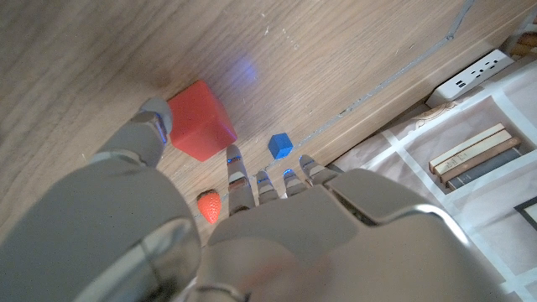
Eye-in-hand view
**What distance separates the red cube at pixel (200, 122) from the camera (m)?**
0.140

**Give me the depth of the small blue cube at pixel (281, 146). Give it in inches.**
10.8

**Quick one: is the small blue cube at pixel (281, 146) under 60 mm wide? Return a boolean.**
true

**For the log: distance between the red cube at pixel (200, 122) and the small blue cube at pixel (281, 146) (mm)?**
152

